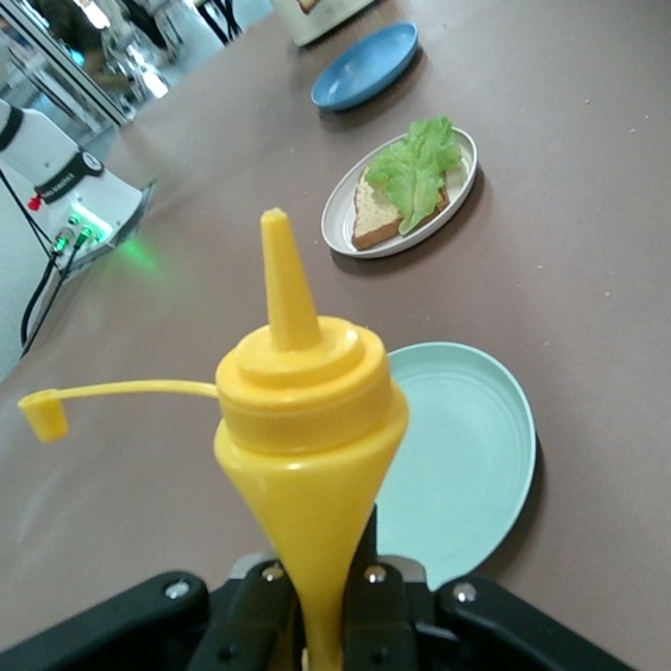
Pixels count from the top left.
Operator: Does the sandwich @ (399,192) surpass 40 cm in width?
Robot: No
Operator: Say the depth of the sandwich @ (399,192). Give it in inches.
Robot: 22.9 in
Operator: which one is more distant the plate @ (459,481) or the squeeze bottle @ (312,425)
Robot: The plate
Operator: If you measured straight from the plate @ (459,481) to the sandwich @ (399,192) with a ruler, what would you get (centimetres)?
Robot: 32.5 cm
